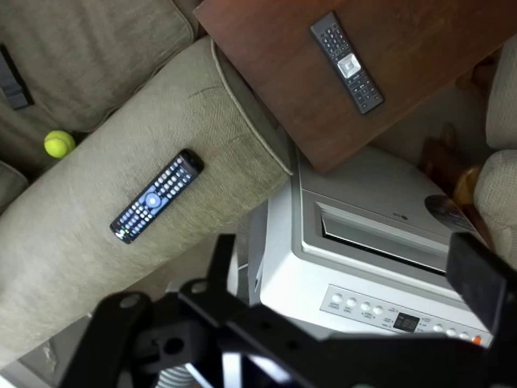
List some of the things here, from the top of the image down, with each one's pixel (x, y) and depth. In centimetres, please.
1. black remote control: [332, 39]; 68.9 cm
2. yellow tennis ball: [58, 144]; 89.8 cm
3. black remote control: [184, 168]; 65.4 cm

